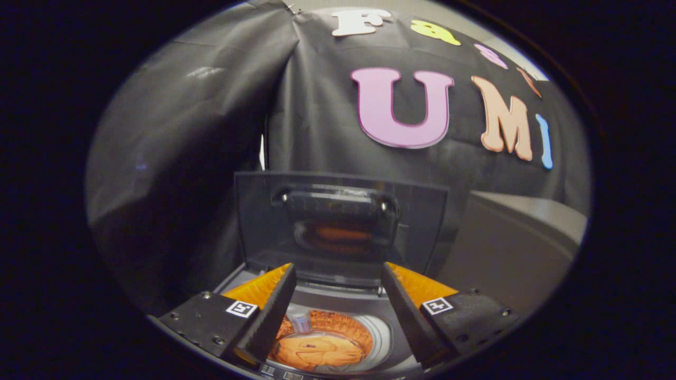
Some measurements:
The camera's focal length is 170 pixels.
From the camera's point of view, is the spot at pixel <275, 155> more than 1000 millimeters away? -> No
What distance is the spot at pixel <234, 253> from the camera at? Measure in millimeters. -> 367 millimeters from the camera.
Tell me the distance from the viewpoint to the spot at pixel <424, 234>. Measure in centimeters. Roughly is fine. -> Looks like 26 centimeters.
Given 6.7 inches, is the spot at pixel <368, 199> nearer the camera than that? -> No
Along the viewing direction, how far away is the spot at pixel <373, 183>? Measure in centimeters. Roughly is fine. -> Depth: 24 centimeters.
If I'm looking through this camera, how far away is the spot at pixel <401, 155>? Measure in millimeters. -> 451 millimeters, roughly.
